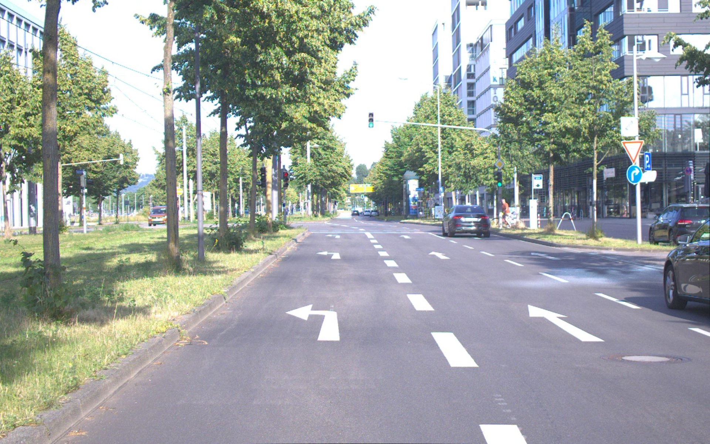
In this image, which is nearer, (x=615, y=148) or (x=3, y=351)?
(x=3, y=351)

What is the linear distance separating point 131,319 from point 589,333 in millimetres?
5300

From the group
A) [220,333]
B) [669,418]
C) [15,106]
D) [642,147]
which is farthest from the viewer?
[15,106]

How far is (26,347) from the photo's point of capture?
38.5 feet

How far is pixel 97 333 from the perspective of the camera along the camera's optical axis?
13011 mm

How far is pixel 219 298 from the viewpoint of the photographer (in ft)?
58.0

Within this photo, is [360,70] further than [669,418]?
Yes

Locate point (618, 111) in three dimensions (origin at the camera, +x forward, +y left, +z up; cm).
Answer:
(4410, -927, 368)

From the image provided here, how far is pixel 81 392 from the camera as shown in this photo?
908 centimetres

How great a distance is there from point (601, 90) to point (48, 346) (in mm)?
34317

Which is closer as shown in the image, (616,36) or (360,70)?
(616,36)

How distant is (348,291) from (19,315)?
737 cm

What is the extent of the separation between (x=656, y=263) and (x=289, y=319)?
56.7 feet

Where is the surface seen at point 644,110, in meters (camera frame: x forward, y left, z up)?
(44.07, -10.15, 3.68)

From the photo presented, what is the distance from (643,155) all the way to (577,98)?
483cm

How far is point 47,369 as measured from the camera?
10122 mm

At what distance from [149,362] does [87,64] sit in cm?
5373

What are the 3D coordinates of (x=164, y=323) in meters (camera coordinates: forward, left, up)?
(13.57, 2.02, -1.13)

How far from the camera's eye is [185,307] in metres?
15.9

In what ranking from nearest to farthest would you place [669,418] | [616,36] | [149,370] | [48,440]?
[48,440]
[669,418]
[149,370]
[616,36]

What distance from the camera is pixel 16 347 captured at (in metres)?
11.7

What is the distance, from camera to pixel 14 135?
53.1 metres

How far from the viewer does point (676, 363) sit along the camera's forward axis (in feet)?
39.4
